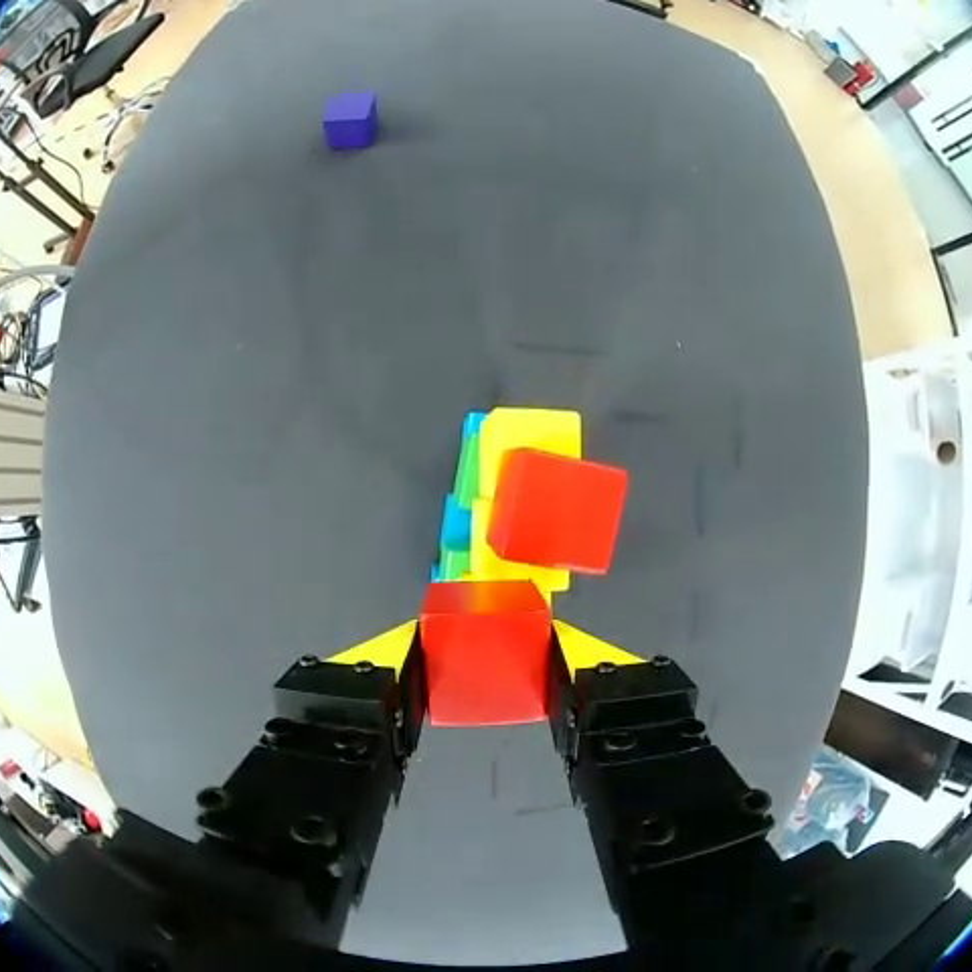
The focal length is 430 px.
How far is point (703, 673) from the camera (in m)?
0.245
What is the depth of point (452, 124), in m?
0.221
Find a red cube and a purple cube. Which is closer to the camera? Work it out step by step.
Red cube: at (557, 505), depth ≈ 10.8 cm
Purple cube: at (347, 136), depth ≈ 20.0 cm
Comparison: 10.8 < 20.0
Closer to the camera: red cube
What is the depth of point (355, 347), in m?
0.213
